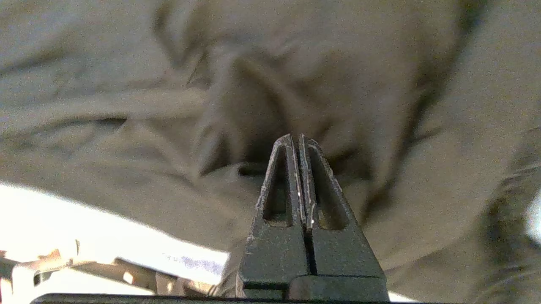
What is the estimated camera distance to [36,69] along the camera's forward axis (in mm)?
215

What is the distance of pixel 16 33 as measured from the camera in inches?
8.44

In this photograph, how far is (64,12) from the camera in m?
0.20

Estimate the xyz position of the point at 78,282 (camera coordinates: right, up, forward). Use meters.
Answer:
(-0.280, -0.189, 0.393)

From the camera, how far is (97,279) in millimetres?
383

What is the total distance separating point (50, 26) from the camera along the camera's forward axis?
0.663ft

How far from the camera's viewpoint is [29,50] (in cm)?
21.1

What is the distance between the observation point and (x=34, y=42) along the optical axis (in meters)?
0.21

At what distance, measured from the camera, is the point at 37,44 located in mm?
207

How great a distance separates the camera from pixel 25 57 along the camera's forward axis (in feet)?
0.70
